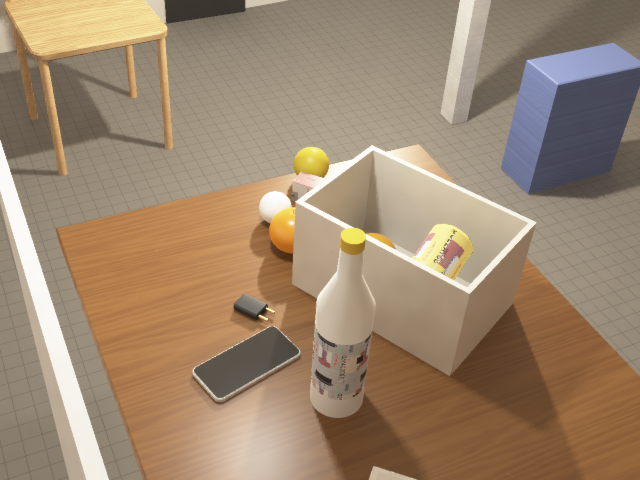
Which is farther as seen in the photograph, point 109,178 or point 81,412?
point 109,178

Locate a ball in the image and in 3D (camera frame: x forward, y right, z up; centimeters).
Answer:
(273, 205), at (143.4, -8.0, 5.9)

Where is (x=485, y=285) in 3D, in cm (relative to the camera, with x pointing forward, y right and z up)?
(116.6, 23.1, -6.4)

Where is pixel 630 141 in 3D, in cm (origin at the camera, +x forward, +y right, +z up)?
(318.1, 118.3, 37.5)

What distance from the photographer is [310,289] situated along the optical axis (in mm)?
1336

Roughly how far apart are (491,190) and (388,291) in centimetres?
176.5

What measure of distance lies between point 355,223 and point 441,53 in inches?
93.70

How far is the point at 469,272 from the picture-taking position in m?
1.368

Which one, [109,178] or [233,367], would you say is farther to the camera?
[109,178]

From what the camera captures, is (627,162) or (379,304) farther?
(627,162)

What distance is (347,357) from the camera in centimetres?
108.0

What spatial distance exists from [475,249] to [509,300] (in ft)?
0.317

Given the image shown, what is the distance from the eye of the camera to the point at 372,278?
4.028 feet

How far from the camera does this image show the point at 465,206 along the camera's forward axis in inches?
51.28

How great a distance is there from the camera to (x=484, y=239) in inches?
51.66

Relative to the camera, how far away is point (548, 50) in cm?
370.9

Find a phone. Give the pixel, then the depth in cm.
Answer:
(245, 363), 121.6 cm

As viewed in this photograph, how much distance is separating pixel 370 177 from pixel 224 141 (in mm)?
1708

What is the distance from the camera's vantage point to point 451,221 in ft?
4.385
